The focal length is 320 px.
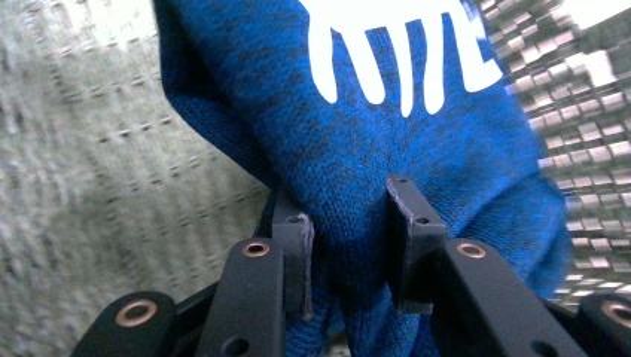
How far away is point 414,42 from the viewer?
0.14 meters

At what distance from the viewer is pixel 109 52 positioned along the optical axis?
168mm

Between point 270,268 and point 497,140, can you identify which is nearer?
point 270,268

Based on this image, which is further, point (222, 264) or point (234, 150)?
point (222, 264)

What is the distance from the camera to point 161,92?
0.17 m

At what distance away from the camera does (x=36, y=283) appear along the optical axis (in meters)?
0.15

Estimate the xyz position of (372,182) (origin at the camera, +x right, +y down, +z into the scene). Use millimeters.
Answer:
(16, 1, 90)

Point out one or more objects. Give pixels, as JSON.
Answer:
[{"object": "blue knit", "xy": [387, 140]}]

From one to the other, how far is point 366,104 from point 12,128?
16.7 cm

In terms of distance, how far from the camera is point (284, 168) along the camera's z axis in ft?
0.28

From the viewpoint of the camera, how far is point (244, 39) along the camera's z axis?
0.258 feet

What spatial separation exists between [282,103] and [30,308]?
0.16 meters

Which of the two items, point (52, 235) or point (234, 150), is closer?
point (234, 150)

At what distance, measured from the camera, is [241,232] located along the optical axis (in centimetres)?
17.6

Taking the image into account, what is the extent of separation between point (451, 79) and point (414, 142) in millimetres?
46

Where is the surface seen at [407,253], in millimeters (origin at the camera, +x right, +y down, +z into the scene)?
(22, 18, 77)

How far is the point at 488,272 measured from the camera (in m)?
0.06

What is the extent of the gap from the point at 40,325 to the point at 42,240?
0.04m
